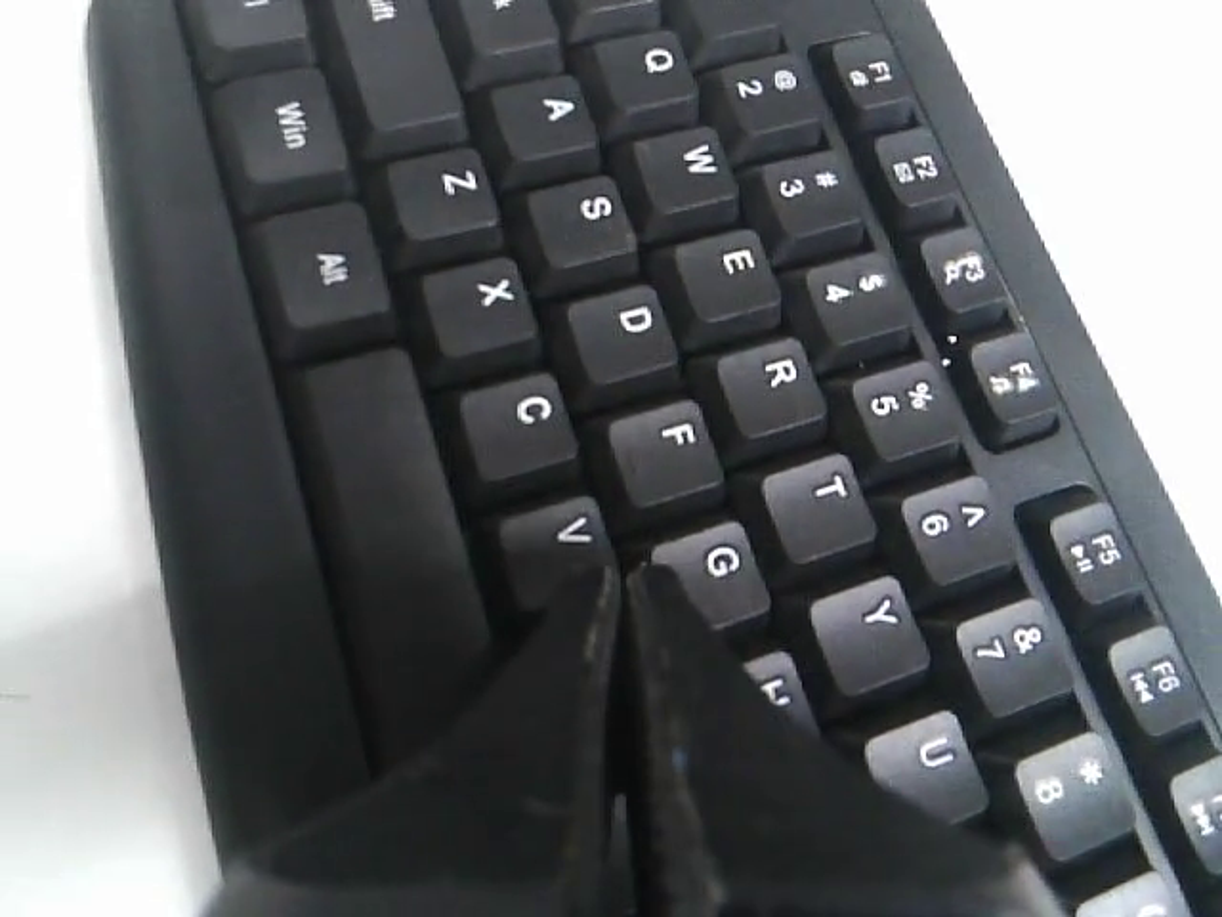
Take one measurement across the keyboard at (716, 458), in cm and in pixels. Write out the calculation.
Physical span: about 15.0 cm
Edges: (146, 458), (1148, 458)
Span in pixels = 1148 - 146 = 1002 px
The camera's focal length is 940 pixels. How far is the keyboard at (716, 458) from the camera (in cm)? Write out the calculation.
Depth = focal length * physical span / span in pixels = 940 * 15.0 / 1002 = 14.1 cm
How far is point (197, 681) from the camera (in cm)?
12.3
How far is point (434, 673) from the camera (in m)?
0.122
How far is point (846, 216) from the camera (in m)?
0.152
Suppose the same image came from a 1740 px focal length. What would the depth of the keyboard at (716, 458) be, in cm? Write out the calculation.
Depth = focal length * physical span / span in pixels = 1740 * 15.0 / 1002 = 26.0 cm
